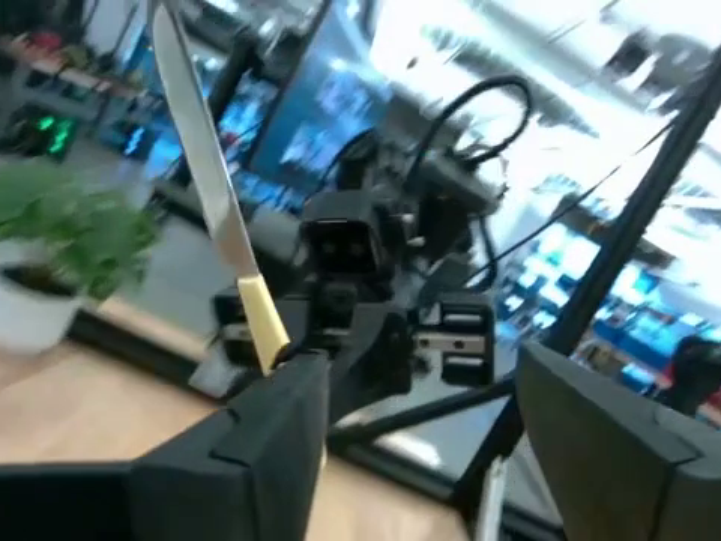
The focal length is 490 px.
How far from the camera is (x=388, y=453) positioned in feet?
2.475

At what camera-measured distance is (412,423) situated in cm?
69.9

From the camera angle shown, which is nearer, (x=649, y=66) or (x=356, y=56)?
(x=356, y=56)

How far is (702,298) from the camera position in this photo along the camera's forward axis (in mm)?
4607

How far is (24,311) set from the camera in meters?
0.541

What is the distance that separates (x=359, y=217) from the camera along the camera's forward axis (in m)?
0.284

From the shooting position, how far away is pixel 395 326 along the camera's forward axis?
0.271m

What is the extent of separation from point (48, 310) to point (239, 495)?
0.600 meters

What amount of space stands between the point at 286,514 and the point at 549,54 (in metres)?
4.632

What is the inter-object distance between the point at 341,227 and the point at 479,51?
454.6cm

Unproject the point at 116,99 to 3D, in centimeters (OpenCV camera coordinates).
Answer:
(-243.0, -169.8, 490.1)

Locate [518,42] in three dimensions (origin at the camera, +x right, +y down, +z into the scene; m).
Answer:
(1.345, -1.929, 4.082)

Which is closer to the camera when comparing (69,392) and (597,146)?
(69,392)

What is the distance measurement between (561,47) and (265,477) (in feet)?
15.043

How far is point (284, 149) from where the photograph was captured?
3.648ft

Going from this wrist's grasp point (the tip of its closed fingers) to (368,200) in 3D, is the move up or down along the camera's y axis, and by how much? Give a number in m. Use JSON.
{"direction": "up", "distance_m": 0.062}

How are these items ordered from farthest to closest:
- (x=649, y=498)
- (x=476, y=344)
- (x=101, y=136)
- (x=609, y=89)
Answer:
1. (x=101, y=136)
2. (x=609, y=89)
3. (x=476, y=344)
4. (x=649, y=498)

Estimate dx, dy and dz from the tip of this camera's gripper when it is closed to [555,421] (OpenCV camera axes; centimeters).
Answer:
(2.1, 0.7, -2.4)

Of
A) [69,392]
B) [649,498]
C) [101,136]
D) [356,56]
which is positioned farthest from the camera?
[101,136]

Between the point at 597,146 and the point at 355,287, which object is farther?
the point at 597,146

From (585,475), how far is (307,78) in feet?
3.543

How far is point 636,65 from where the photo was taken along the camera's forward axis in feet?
11.600

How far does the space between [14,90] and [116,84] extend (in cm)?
97.4

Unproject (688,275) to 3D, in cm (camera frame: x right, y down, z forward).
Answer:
(323.3, 5.2, 465.7)

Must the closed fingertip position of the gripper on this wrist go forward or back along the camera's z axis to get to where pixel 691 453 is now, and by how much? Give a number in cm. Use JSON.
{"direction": "back", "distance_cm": 5.0}

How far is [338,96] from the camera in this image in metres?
1.254

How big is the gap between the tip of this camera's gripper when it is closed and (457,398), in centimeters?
62.7
